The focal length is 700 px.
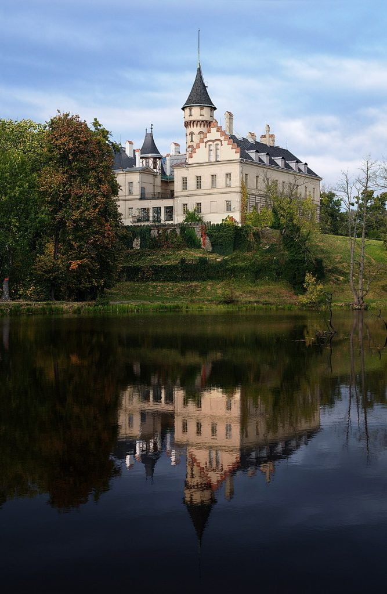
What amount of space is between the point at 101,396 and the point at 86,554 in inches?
348

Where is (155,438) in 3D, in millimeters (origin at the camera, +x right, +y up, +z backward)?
(-658, -2436, -12055)

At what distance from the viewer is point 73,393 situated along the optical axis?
53.4ft

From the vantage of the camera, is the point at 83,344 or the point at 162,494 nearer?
the point at 162,494

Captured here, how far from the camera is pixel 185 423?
13281 millimetres

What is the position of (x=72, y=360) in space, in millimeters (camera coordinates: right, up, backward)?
(-3820, -2011, -22219)

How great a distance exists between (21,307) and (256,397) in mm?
37139

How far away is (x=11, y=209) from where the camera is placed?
52.7 metres

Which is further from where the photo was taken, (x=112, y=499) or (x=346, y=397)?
(x=346, y=397)

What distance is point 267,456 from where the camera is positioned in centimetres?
1089

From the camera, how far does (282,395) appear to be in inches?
632

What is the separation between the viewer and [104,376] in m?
19.2

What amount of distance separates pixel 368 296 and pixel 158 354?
45.3 m

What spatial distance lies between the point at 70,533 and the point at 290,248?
61200 millimetres

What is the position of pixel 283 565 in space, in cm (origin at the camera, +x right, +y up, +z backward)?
(89, -266, -695)

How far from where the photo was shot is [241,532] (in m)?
7.72

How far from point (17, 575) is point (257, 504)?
3103 millimetres

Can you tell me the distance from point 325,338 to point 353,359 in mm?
7236

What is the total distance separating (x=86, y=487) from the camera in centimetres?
934

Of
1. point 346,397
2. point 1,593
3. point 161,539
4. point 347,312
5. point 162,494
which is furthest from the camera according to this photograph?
point 347,312

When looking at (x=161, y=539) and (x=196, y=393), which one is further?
(x=196, y=393)

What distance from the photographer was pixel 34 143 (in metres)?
59.4

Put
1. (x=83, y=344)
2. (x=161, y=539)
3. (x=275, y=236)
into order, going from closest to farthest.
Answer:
1. (x=161, y=539)
2. (x=83, y=344)
3. (x=275, y=236)
